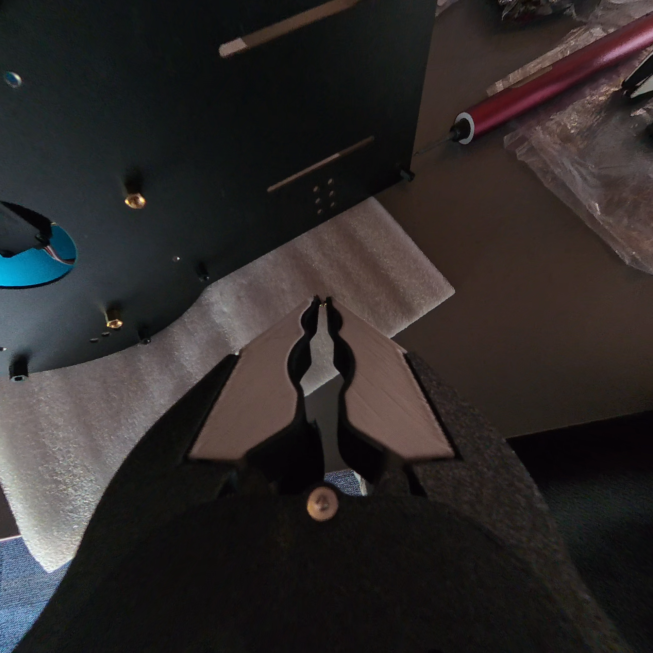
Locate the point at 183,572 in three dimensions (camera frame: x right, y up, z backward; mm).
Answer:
(-22, -39, -43)

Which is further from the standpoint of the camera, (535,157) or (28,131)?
(535,157)

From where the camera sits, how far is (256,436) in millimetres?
68

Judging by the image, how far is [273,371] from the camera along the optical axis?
87 millimetres

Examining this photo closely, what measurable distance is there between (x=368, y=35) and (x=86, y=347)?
0.682ft

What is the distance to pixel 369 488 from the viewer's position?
143 mm

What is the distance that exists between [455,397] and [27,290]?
6.84 inches

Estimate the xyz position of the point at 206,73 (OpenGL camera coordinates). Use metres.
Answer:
(-0.043, 0.090, -0.097)

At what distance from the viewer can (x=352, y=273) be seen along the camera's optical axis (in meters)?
0.174

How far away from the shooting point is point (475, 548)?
46 mm

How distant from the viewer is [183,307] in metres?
0.172

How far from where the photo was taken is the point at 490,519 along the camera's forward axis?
2.07 inches

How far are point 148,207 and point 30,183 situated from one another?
0.115 ft

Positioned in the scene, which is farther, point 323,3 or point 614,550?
point 614,550

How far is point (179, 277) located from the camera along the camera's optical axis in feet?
0.504

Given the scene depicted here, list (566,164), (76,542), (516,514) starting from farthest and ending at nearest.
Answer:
(566,164) → (76,542) → (516,514)

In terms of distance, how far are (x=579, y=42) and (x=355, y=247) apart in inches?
9.24
